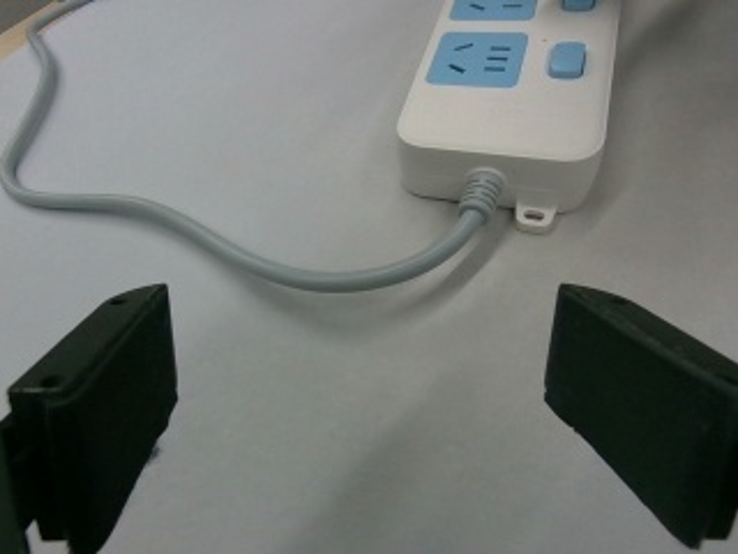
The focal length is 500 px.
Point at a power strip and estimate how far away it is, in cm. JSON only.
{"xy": [503, 116], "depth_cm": 17.6}
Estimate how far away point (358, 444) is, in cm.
15.4
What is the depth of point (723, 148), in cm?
18.3
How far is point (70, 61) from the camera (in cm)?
33.3
